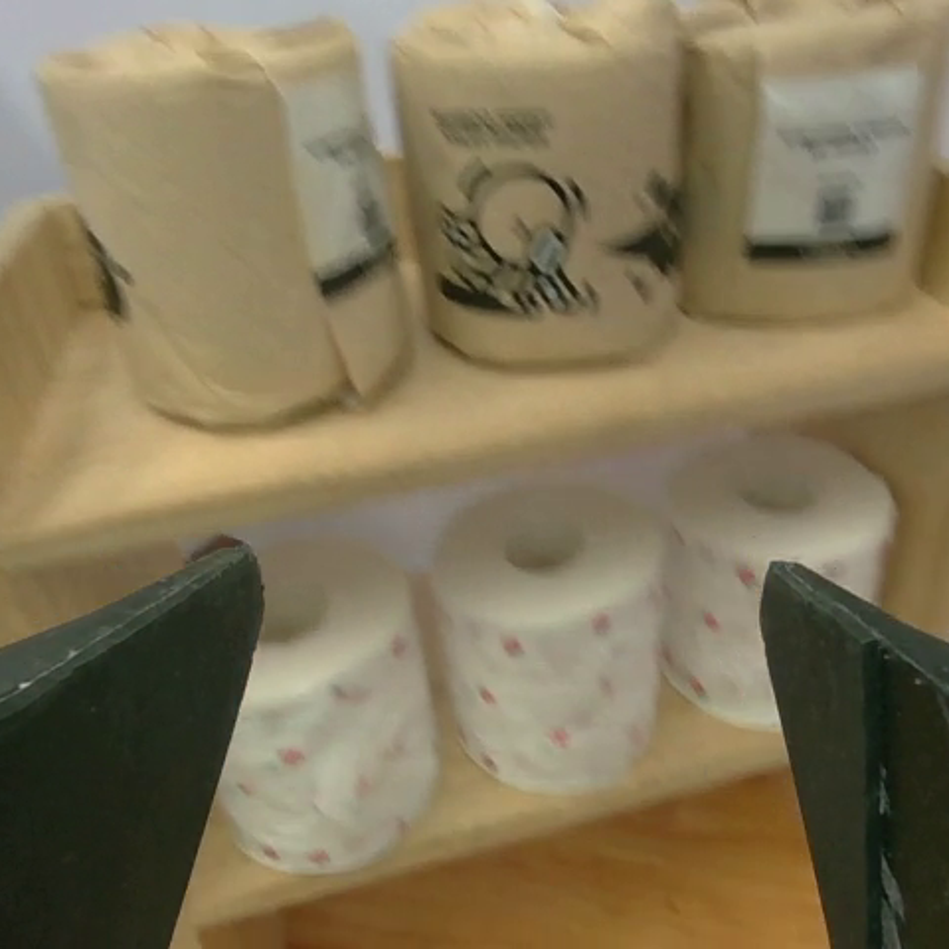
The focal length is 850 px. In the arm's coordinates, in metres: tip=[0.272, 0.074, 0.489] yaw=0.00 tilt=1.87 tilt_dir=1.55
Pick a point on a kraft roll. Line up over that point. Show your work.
Kraft roll: at (208, 119)
Going straight down, the gripper lands at: (530, 780)
Offset right in the image ≈ -0.089 m
Offset up in the image ≈ 0.147 m
Image right, in the arm's axes = (cos(yaw), sin(yaw)) = (cos(0.00), sin(0.00)) = (1.000, 0.000)
Image up, in the arm's axes = (-sin(yaw), cos(yaw)) = (0.000, 1.000)
Move = offset right × image right + offset up × image up = -0.089 × (1.000, 0.000) + 0.147 × (0.000, 1.000) = (-0.089, 0.147) m
Goal = tip + move = (0.272, 0.074) + (-0.089, 0.147) = (0.183, 0.221) m
Length of the move = √((-0.089)² + 0.147²) = 0.172 m
Lined up already (within 0.02 m)? 0.172 ≥ 0.02, so no
